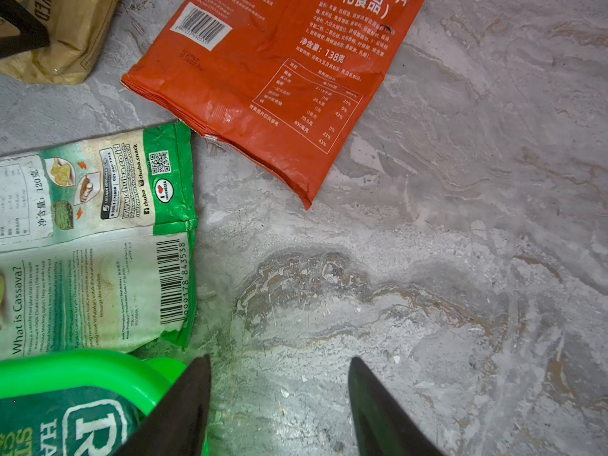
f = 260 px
What distance is the white-and-green Chuba bag located at (59, 244) from the camera at?
A: 45.1 inches B: 8.2 inches C: 25.6 inches D: 14.5 inches
Answer: B
Tell me the distance from the viewpoint to point (224, 152).
A: 16.8 inches B: 9.1 inches C: 4.9 inches D: 30.8 inches
Answer: B
Give the 3D distance separating point (455, 401) and point (276, 384).
A: 5.7 inches B: 8.1 inches C: 11.5 inches D: 4.0 inches
Answer: A
How far back from the lens is point (455, 401)?
A: 5.4 inches B: 3.4 inches C: 13.8 inches D: 8.6 inches
Answer: D
